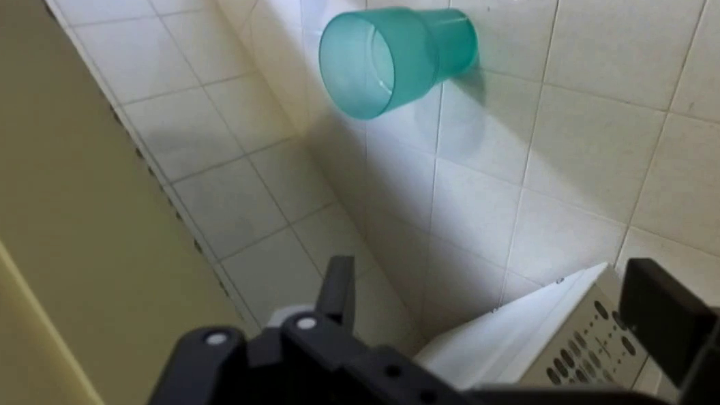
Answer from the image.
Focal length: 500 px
From where the camera is, is the spot at pixel 74,363 the more distant one compared to the spot at pixel 626,341? no
For this image, determine the depth of the spot at pixel 369,280. I need it in centimeters. 69.8
Need depth of the spot at pixel 479,281 from the camera. I need it in centimeters. 60.0
What depth would a depth sensor at the camera report for the spot at pixel 127,31? I need it in centimeters. 65.1
